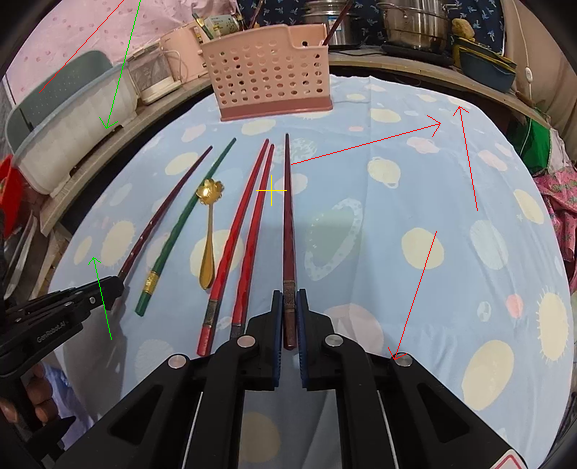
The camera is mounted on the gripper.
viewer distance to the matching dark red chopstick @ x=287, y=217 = 176 millimeters
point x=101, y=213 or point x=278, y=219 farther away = point x=101, y=213
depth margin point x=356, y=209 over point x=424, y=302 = 51 millimeters
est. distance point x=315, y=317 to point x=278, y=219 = 100 millimeters
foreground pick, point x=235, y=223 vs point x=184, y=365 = point x=184, y=365
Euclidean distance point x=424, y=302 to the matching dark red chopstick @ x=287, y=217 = 119 millimeters
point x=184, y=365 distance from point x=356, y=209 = 156 millimeters
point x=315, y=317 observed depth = 95 millimeters
